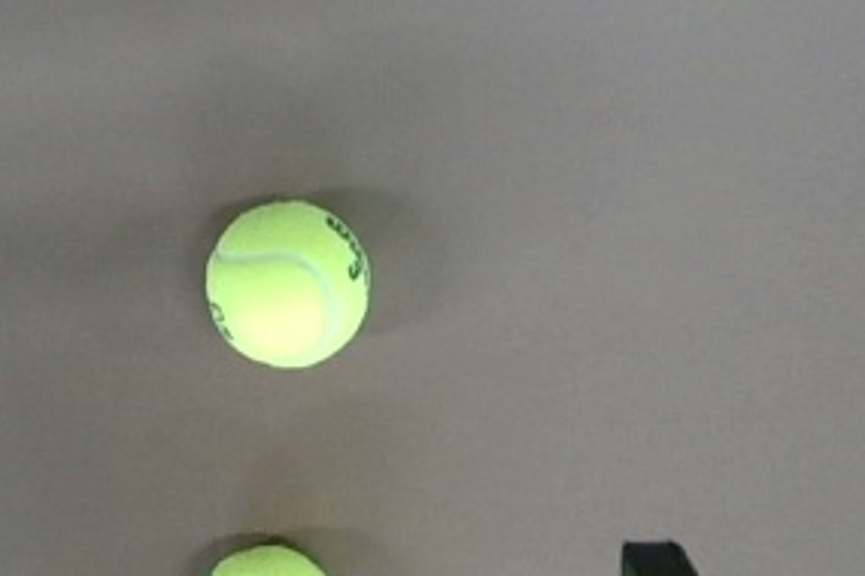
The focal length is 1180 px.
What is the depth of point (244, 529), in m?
0.56
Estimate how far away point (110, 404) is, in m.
0.54
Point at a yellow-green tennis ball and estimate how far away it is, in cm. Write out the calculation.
Position in the image: (289, 277)
Opposite edges: (288, 201), (288, 368)
Span in the image = 368 - 201 = 167 px
Real span: about 6.7 cm
Depth = focal length * real span / span in the image = 1180 * 6.7 / 167 = 47.3 cm
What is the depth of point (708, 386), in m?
0.53
